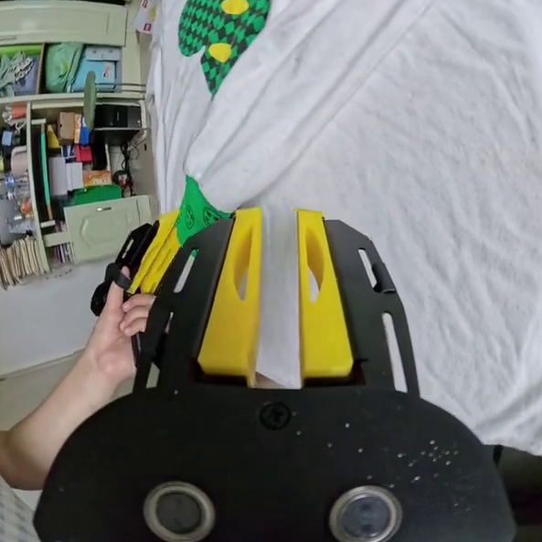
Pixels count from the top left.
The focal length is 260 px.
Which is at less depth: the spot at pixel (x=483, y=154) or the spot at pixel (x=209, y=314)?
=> the spot at pixel (x=209, y=314)
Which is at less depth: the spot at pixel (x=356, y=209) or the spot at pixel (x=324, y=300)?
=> the spot at pixel (x=324, y=300)
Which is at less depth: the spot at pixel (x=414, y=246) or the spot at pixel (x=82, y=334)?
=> the spot at pixel (x=414, y=246)
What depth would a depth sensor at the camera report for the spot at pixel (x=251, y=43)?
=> 18.8 cm
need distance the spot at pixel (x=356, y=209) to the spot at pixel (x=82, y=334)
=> 281.9 cm
